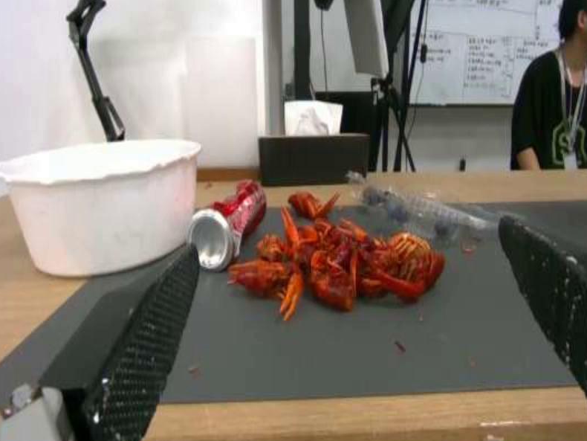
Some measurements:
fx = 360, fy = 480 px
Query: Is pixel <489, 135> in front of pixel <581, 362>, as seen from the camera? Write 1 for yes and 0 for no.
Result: 0
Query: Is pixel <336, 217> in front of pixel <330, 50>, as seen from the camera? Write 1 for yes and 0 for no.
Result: 1
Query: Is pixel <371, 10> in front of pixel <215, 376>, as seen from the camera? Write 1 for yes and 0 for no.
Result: 0
